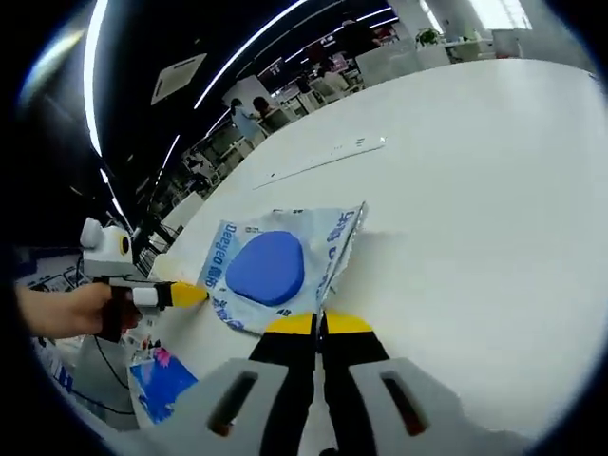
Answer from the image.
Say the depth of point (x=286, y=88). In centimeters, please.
294.7 cm
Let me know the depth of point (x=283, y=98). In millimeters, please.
3103 mm
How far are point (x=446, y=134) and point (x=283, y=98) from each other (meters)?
3.697 m
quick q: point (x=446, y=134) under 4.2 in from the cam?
no
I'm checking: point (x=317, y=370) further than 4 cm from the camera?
yes
